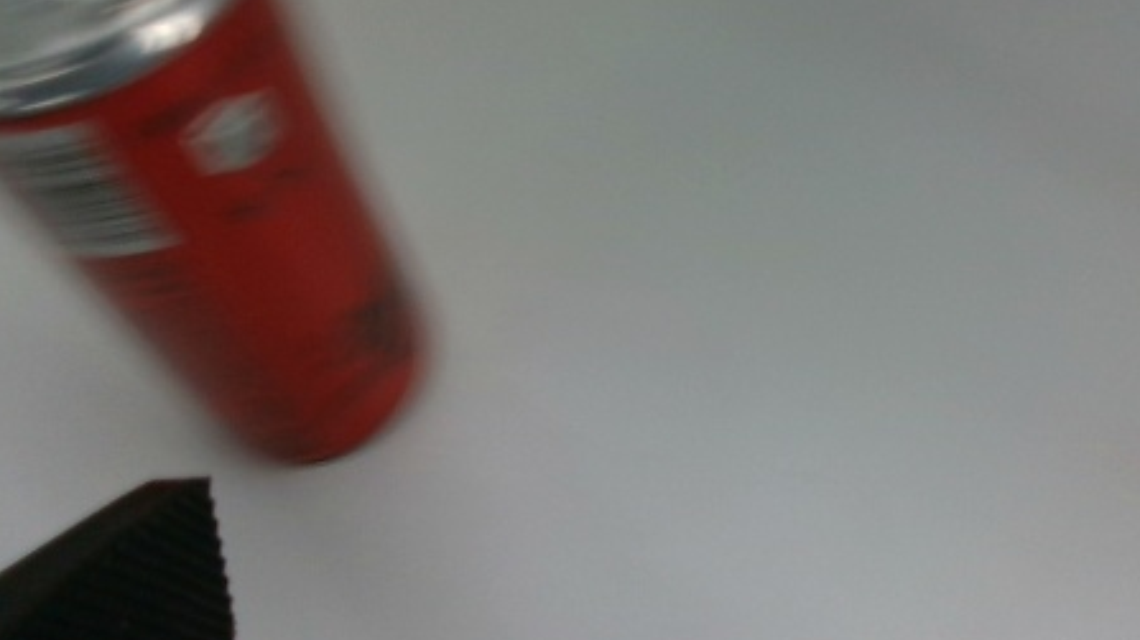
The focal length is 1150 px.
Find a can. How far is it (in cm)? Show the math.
Position in the image: (215, 192)
Endpoints: (69, 256), (291, 34)
Size in pixels = √((291 − 69)² + (256 − 34)²) = 314 px
Real size ≈ 5.8 cm
Depth = focal length × real size / size in pixels = 1150 × 5.8 / 314 = 21.2 cm
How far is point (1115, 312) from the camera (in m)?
0.298
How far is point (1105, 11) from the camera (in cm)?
36.0
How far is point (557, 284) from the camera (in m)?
0.304
